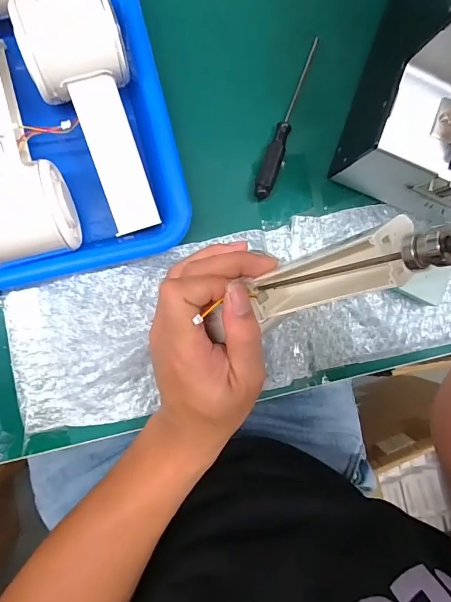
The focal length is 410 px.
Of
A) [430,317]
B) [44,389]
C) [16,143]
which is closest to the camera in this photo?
[16,143]

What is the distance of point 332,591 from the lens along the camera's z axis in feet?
0.83

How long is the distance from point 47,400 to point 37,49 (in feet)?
0.76

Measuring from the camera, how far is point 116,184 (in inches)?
10.84

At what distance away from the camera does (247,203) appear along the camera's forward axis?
324mm

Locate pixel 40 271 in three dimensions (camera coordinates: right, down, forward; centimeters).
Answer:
(-12.7, -2.0, 27.8)

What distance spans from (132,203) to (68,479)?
1.060ft

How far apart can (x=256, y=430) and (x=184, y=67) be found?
14.51 inches

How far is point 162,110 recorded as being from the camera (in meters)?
0.28

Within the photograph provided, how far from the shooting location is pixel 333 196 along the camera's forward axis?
33.1cm

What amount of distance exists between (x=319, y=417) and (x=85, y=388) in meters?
0.29

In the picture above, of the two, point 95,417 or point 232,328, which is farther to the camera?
point 95,417

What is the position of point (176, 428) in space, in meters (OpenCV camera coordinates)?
(-0.031, 0.082, 0.263)

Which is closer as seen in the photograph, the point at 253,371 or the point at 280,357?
the point at 253,371

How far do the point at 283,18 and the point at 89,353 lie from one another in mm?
309

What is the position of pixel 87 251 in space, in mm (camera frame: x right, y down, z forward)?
(-96, -35, 282)

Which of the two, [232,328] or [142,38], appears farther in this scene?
[142,38]

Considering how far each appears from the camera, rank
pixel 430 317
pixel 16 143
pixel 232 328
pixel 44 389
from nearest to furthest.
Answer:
pixel 232 328 < pixel 16 143 < pixel 44 389 < pixel 430 317

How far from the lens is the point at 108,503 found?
0.28 metres

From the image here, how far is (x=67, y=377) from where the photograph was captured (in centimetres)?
30.0

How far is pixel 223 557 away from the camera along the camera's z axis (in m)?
0.30

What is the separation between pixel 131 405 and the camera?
306 millimetres

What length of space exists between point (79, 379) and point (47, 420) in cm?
3.9
